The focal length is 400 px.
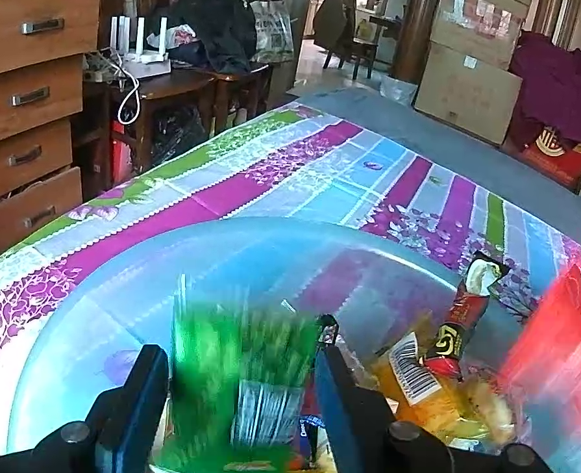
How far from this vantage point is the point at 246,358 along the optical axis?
0.11m

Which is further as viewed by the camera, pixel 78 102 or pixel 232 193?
pixel 78 102

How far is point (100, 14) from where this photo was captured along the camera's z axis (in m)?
1.26

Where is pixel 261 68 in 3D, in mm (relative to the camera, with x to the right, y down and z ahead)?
(-126, -836, 1866)

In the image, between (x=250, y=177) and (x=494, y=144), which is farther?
(x=494, y=144)

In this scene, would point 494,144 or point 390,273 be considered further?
point 494,144

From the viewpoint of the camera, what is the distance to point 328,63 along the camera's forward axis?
4.31 m

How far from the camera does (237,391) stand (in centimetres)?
10.9

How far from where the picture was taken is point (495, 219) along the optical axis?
30.47 inches

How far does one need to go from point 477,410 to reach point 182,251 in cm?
23.0

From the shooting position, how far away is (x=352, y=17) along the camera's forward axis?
4.00m

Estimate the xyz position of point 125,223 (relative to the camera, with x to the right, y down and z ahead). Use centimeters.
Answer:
(-20.5, -1.7, 46.9)

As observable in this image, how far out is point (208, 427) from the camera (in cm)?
10.7

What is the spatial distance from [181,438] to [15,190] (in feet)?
3.79

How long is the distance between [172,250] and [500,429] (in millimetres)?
255

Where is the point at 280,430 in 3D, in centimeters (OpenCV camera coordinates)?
(-0.2, 5.9, 11.2)

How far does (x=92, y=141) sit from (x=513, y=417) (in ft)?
4.98

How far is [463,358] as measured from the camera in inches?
10.29

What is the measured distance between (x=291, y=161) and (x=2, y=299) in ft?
1.75

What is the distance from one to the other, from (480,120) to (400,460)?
6.039 feet

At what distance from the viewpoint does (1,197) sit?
35.93 inches

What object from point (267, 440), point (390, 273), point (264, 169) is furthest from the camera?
point (264, 169)

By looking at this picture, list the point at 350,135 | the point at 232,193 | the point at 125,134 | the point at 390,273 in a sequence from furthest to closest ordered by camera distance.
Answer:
the point at 125,134 → the point at 350,135 → the point at 232,193 → the point at 390,273
